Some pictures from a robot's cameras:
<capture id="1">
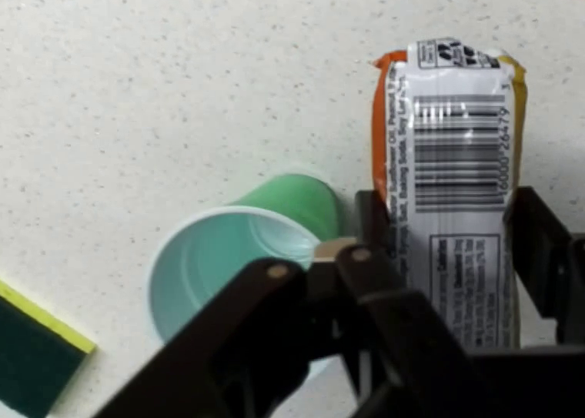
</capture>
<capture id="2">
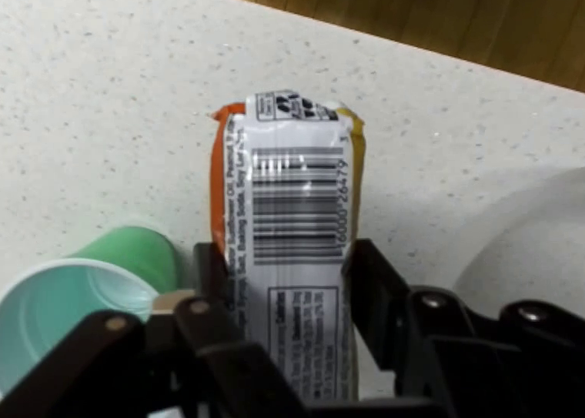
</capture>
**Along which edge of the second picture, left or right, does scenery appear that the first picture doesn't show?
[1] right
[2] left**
1

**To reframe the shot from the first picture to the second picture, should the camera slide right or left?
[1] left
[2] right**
2

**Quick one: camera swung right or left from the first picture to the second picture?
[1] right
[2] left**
1

